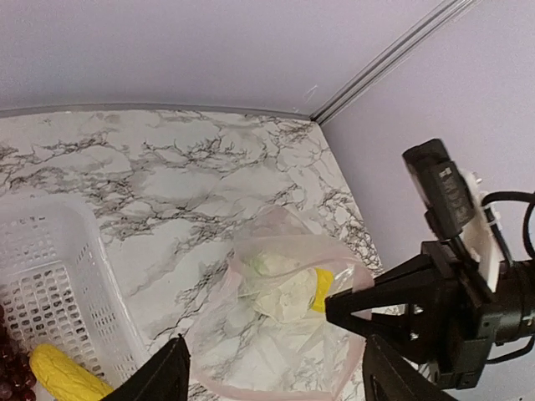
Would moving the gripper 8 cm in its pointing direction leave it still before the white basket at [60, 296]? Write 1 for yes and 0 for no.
1
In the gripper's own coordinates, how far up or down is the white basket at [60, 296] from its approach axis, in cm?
Down by 11.5 cm.
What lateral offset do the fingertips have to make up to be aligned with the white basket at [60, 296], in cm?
Left by 25.1 cm.
